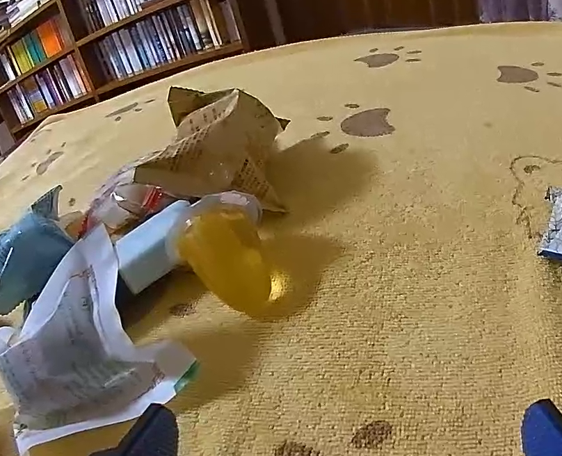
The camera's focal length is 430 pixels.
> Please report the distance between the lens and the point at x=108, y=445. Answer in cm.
Approximately 14.7 centimetres.
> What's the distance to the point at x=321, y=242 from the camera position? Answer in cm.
Approximately 20.0 centimetres.
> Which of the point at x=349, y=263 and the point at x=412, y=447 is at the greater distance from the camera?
The point at x=349, y=263.
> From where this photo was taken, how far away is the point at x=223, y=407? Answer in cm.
Approximately 14.7 centimetres.
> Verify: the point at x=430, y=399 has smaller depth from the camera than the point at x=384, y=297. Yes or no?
Yes.
